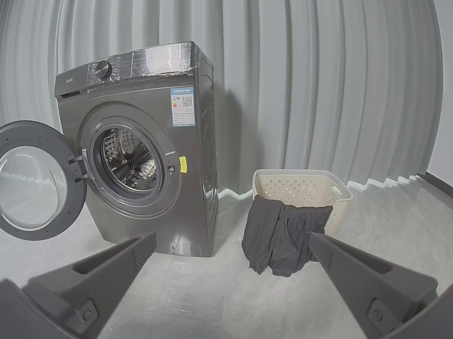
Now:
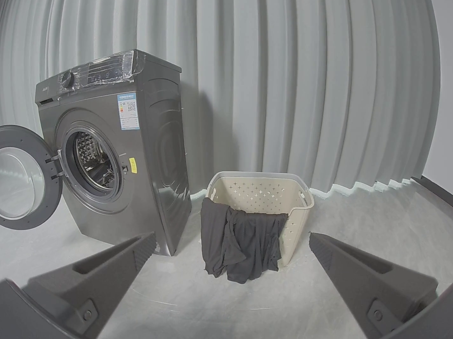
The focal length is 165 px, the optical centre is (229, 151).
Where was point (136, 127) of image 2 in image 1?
[192, 123]
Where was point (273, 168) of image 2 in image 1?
[296, 166]
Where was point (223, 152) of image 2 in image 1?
[249, 151]
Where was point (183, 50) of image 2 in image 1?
[211, 48]
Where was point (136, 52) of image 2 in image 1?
[193, 44]
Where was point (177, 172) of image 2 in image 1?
[213, 172]
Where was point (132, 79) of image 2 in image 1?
[190, 72]
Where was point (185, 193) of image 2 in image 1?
[216, 192]
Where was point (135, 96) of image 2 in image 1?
[192, 91]
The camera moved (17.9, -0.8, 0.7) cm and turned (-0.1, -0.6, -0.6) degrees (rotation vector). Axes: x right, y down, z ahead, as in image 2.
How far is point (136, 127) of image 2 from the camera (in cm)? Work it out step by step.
In image 1: (192, 123)
Lens distortion: too large to triangulate
Estimated depth ≈ 45.6 cm
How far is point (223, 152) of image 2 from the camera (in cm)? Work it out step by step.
In image 1: (249, 151)
Lens distortion: small
Corrected for the turn = (249, 151) rotated by (0.1, 0.6, 0.6) degrees = (251, 151)
Disparity in x = 251 − 223 = 28 px
Pixels from centre = 251 − 229 = 22 px
Depth = (focal length × move right − pixels from centre × move ahead) ÷ disparity = (165 × 17.9 − 22 × 0.7) ÷ 28 = (2953.5 − 15.4) ÷ 28 = 2938.1 ÷ 28 = 104.9 cm
